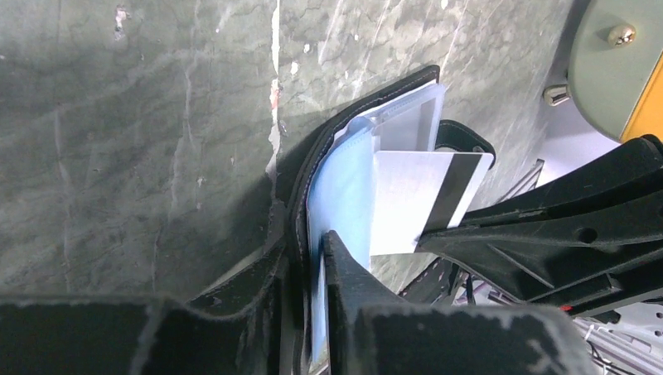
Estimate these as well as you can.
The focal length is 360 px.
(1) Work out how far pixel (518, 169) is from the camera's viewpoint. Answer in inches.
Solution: It's roughly 20.4 inches from the lens.
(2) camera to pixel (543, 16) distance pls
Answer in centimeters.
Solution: Somewhere near 34.0 centimeters.
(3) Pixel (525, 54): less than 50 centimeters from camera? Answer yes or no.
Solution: Yes
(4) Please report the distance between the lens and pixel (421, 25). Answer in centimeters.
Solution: The camera is 18.4 centimeters from pixel (421, 25).
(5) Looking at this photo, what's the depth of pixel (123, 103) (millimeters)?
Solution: It's about 91 millimeters away.
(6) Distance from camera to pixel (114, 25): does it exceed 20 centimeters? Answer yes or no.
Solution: No
